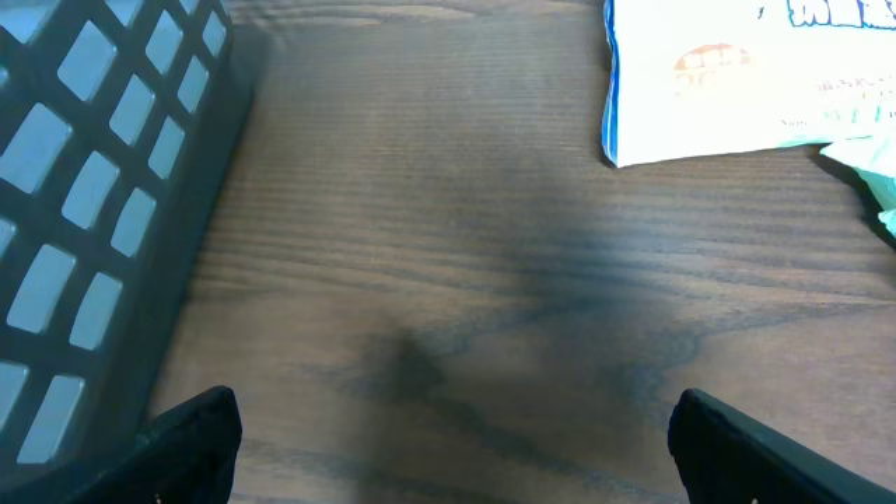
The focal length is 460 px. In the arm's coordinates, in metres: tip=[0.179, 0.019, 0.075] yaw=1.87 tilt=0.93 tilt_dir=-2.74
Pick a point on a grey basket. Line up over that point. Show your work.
Grey basket: pixel (126, 98)
Going straight down, the gripper lands at: (478, 444)
Gap right in the image ≈ -0.118 m
Gap up in the image ≈ 0.110 m
Image right, in the arm's axes = (cos(yaw), sin(yaw)) = (cos(1.87), sin(1.87)) = (-0.295, 0.956)
Image up, in the arm's axes = (-sin(yaw), cos(yaw)) = (-0.956, -0.295)
Move = gap right × image right + gap up × image up = -0.118 × (-0.295, 0.956) + 0.110 × (-0.956, -0.295) = (-0.070, -0.145) m
New position = tip + move = (0.179, 0.019) + (-0.070, -0.145) = (0.109, -0.126) m
Length of the move = √((-0.070)² + (-0.145)²) = 0.161 m
Lined up to begin with (within 0.02 m)? 0.161 ≥ 0.02, so no
